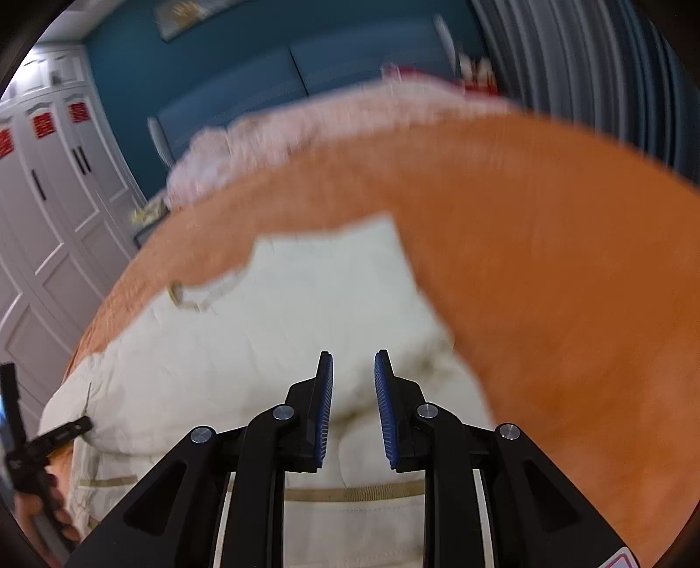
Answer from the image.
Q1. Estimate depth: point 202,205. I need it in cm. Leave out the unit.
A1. 92.5

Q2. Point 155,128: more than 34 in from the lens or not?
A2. Yes

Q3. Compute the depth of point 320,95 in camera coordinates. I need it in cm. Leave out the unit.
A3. 118.2

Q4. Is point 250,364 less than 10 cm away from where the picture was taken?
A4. No

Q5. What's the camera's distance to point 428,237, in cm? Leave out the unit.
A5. 30.9

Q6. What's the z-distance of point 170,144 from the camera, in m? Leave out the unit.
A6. 1.173

